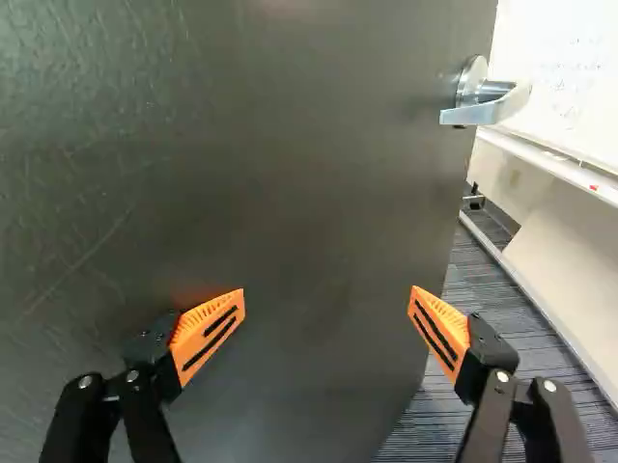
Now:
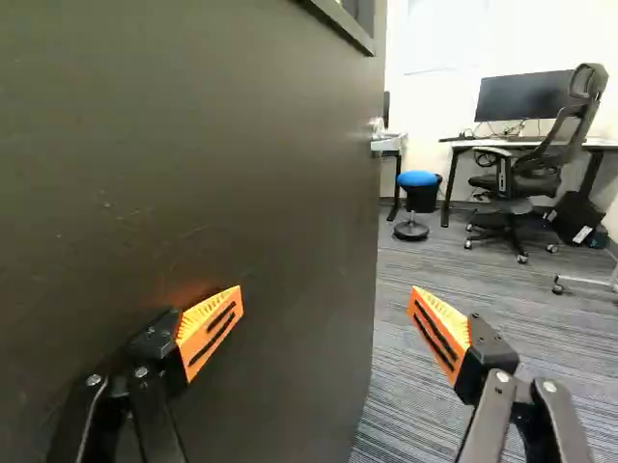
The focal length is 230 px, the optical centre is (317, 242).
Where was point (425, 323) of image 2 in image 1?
on the gripper
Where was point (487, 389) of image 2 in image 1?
on the gripper
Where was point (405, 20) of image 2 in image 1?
out of view
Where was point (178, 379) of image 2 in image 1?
on the gripper
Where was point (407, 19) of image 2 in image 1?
out of view
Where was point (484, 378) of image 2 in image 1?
on the gripper
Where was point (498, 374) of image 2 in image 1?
on the gripper
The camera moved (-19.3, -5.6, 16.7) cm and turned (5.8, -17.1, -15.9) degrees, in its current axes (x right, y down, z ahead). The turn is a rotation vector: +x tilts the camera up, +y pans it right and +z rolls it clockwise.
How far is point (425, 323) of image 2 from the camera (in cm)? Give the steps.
Same point in image 1: it moves with the camera, so can't triangulate
Estimated depth ≈ 15.7 cm
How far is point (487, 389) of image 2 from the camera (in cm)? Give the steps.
Same point in image 1: it moves with the camera, so can't triangulate
Estimated depth ≈ 9.7 cm
